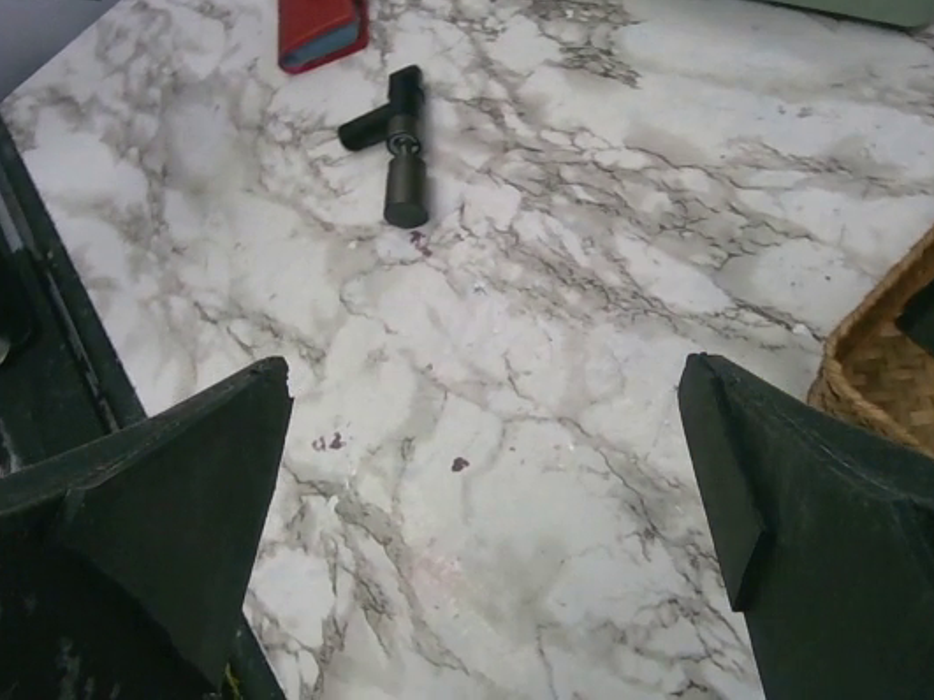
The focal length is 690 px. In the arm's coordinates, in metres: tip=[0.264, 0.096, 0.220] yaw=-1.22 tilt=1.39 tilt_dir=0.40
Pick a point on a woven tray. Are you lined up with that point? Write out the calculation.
Woven tray: at (880, 382)
Spot straight below the gripper: (637, 532)
Gap right in the picture: about 0.119 m
Gap up in the picture: about 0.058 m
Picture right, in the arm's axes = (cos(yaw), sin(yaw)) = (cos(-1.22), sin(-1.22)) = (0.344, -0.939)
Picture up, in the arm's axes = (-sin(yaw), cos(yaw)) = (0.939, 0.344)
Move = gap right * picture right + gap up * picture up = 0.119 * (0.344, -0.939) + 0.058 * (0.939, 0.344) = (0.095, -0.092) m
Goal = tip + move = (0.264, 0.096) + (0.095, -0.092) = (0.359, 0.004) m
Distance to move = sqrt(0.095^2 + (-0.092)^2) = 0.132 m
Lined up (within 0.02 m)? 0.132 >= 0.02, so no
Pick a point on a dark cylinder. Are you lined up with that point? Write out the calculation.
Dark cylinder: at (407, 211)
Spot straight below the gripper: (637, 532)
Gap right in the picture: about -0.121 m
Gap up in the picture: about 0.196 m
Picture right, in the arm's axes = (cos(yaw), sin(yaw)) = (cos(-1.22), sin(-1.22)) = (0.344, -0.939)
Picture up, in the arm's axes = (-sin(yaw), cos(yaw)) = (0.939, 0.344)
Move = gap right * picture right + gap up * picture up = -0.121 * (0.344, -0.939) + 0.196 * (0.939, 0.344) = (0.142, 0.181) m
Goal = tip + move = (0.264, 0.096) + (0.142, 0.181) = (0.406, 0.277) m
Distance to move = sqrt(0.142^2 + 0.181^2) = 0.230 m
Lined up (within 0.02 m)? 0.230 >= 0.02, so no
